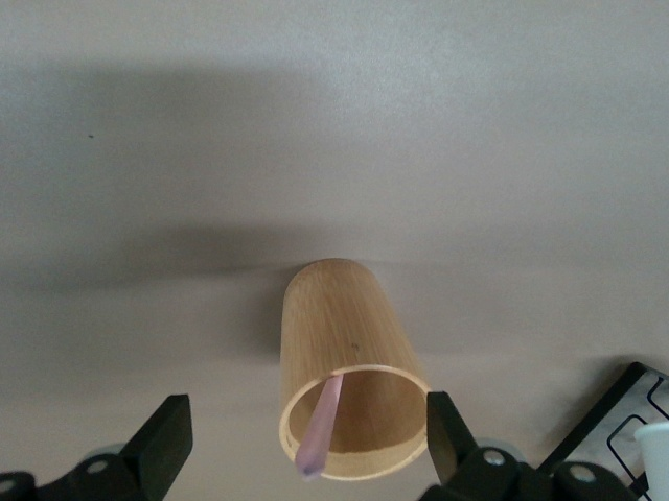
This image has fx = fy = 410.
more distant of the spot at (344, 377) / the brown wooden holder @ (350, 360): the spot at (344, 377)
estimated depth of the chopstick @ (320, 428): 180 mm
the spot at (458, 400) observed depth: 373 mm
